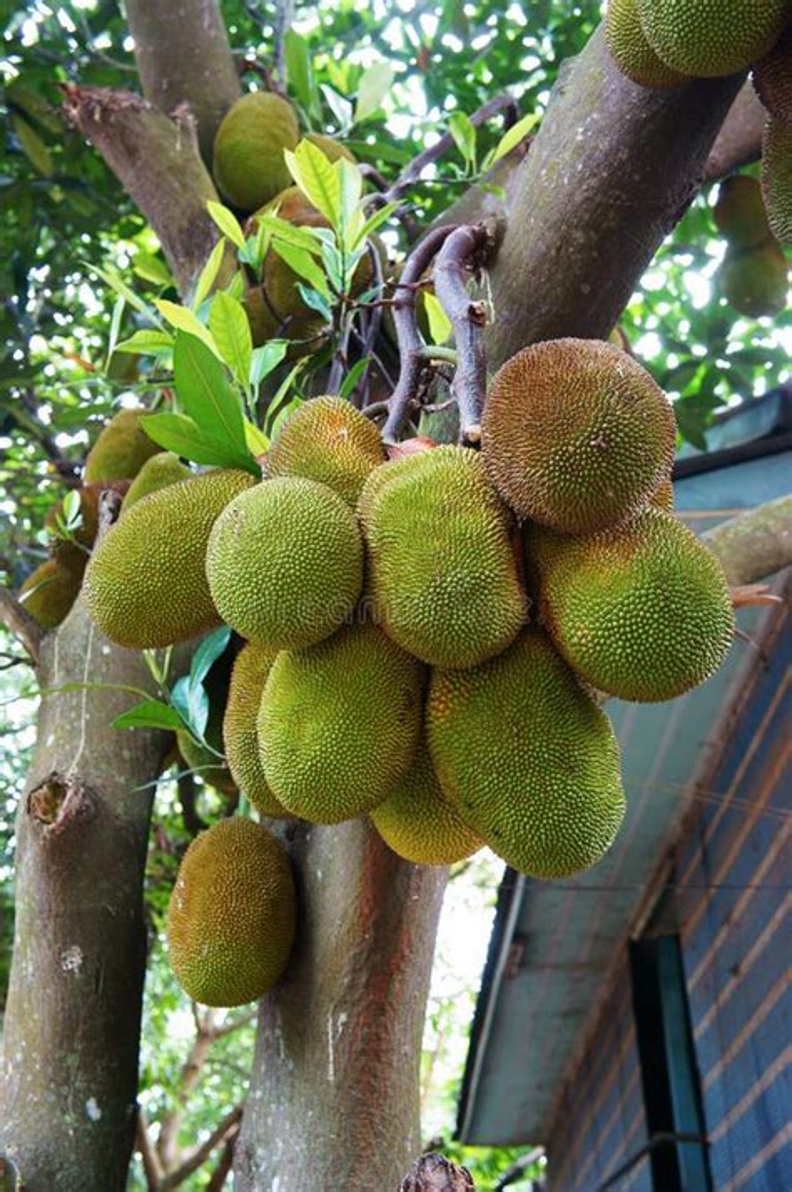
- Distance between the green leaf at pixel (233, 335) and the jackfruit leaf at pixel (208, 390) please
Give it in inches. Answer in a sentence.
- The green leaf at pixel (233, 335) and the jackfruit leaf at pixel (208, 390) sit about 8 inches from each other.
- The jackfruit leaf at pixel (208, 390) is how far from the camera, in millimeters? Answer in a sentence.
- The z-distance from the camera to the jackfruit leaf at pixel (208, 390) is 1879 millimeters.
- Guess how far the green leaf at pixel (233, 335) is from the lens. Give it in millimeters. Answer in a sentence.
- The z-distance from the camera to the green leaf at pixel (233, 335) is 2056 millimeters.
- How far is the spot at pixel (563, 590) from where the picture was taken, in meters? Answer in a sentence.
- From where the picture was taken, the spot at pixel (563, 590) is about 1.70 meters away.
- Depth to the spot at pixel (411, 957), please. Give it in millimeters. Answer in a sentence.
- Along the camera's viewing axis, the spot at pixel (411, 957) is 2092 millimeters out.
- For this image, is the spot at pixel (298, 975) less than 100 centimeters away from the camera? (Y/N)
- N
